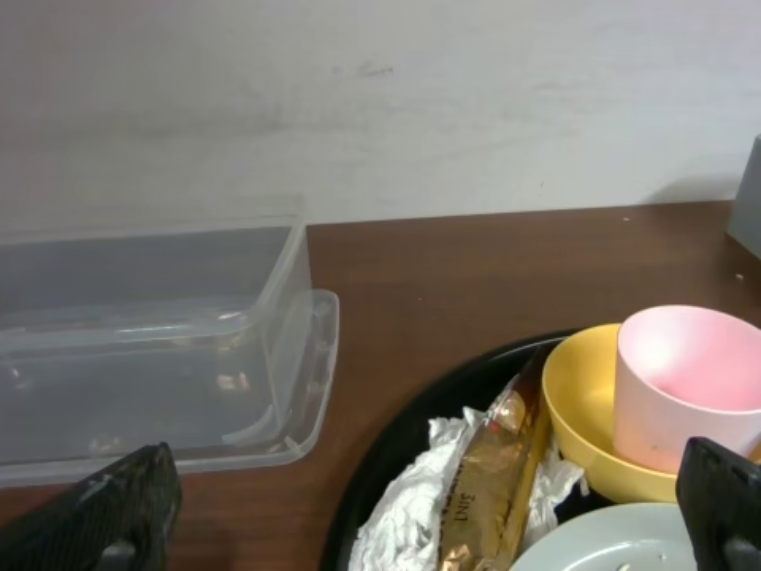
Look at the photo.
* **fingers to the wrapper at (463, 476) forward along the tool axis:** 5 in
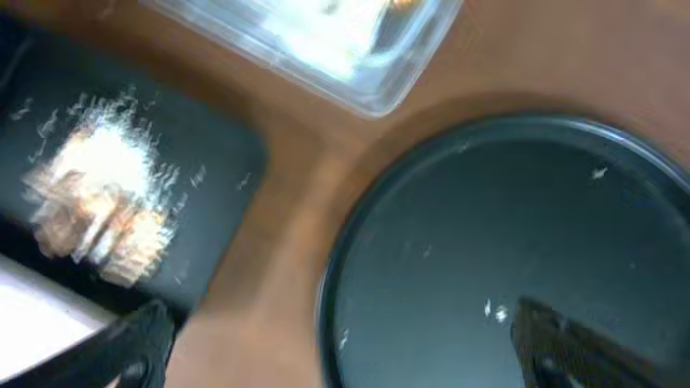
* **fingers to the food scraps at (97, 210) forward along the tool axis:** 7 in
